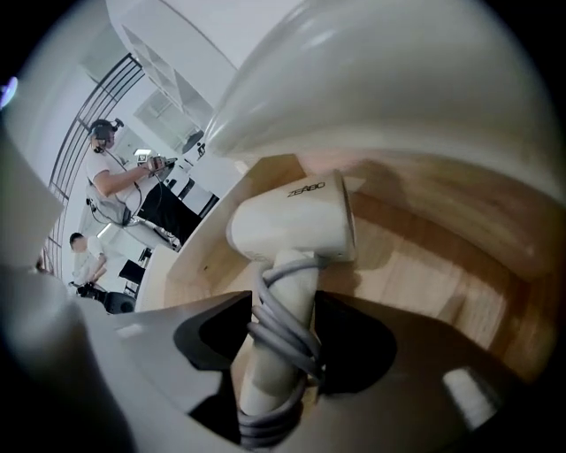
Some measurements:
> What distance is the spot at (282, 234) from the camera at? Roughly is fine.
About 0.10 metres
> With the spot at (283, 223) as zero, what's the depth of the spot at (186, 180)? Roughly is fine.
About 1.65 metres
> Estimate the distance from the camera to the spot at (248, 241). Roughly is fine.
About 0.11 metres
> Where along the depth axis is the spot at (370, 256), counting from the camera? Roughly is fine.
About 0.10 metres
